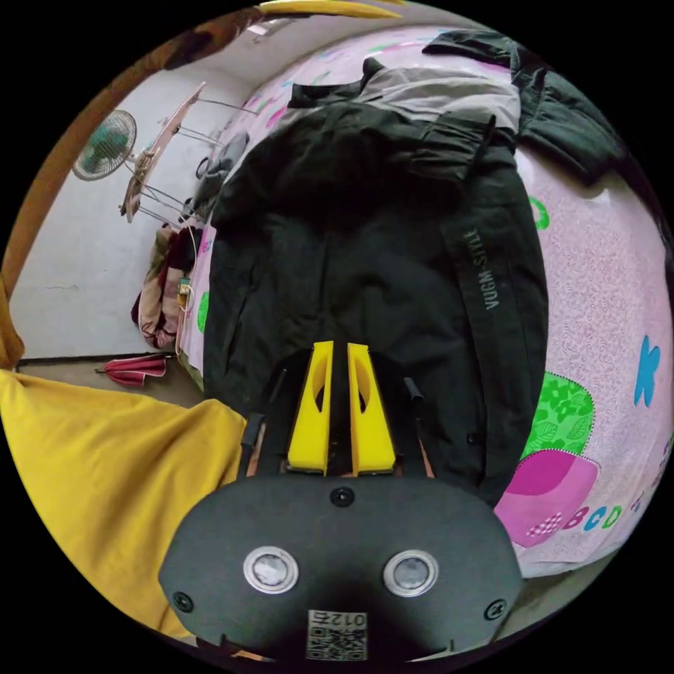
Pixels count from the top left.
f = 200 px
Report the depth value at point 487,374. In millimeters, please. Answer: 155 mm
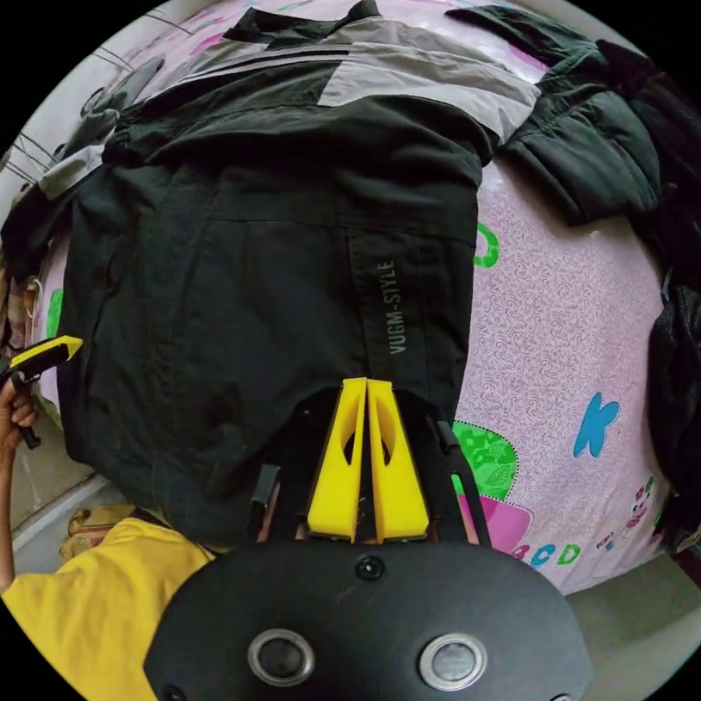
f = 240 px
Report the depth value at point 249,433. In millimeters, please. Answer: 209 mm
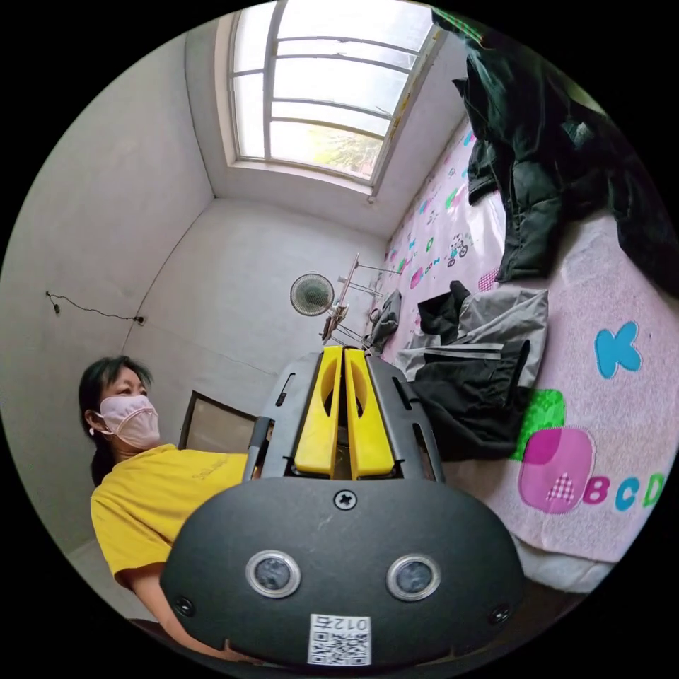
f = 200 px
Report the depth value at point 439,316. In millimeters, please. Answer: 726 mm
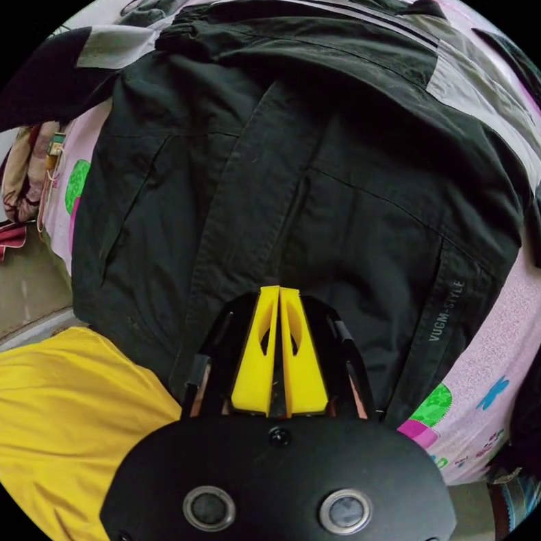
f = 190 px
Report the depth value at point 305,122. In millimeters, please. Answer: 163 mm
